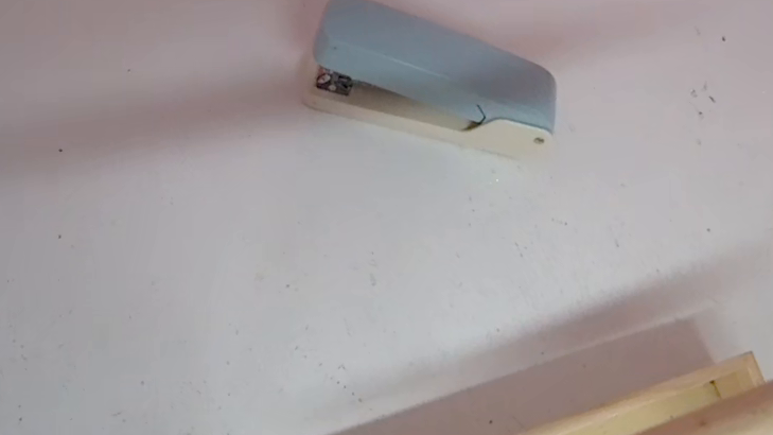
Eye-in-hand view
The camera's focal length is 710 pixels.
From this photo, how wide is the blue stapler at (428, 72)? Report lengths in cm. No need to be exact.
Maybe 7 centimetres.

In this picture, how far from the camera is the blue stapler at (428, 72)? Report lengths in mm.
Maybe 394 millimetres.

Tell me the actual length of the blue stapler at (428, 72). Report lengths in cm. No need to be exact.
That's around 14 centimetres.

